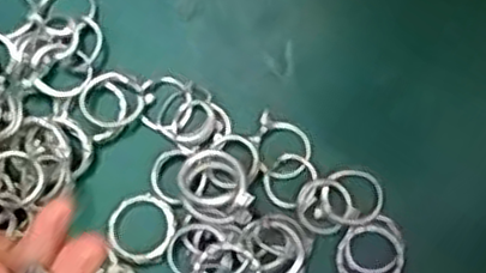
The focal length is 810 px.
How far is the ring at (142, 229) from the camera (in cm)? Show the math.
Edges: (142, 193), (142, 266)
Real size ≈ 2.6 cm
Apparent size = 266 - 193 = 73 px
Distance = focal length · real size / apparent size = 810 · 2.6 / 73 = 28.8 cm
